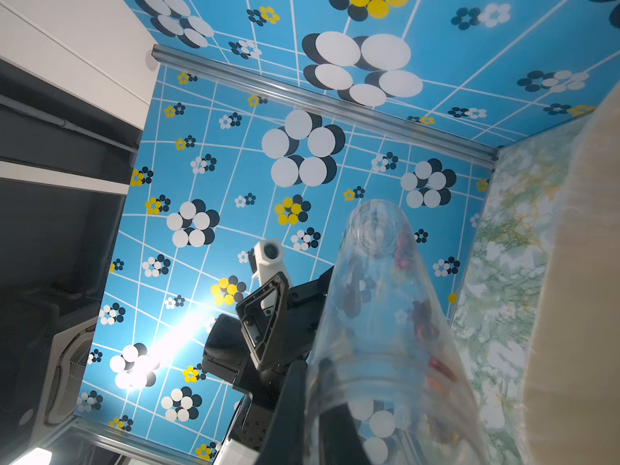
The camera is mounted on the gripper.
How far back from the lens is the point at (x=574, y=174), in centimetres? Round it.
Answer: about 14 centimetres
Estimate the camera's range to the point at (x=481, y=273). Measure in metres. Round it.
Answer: about 0.59 metres
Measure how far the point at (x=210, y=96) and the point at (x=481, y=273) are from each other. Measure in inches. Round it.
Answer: about 32 inches
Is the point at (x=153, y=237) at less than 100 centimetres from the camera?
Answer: yes
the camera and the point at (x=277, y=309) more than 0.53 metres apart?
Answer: no
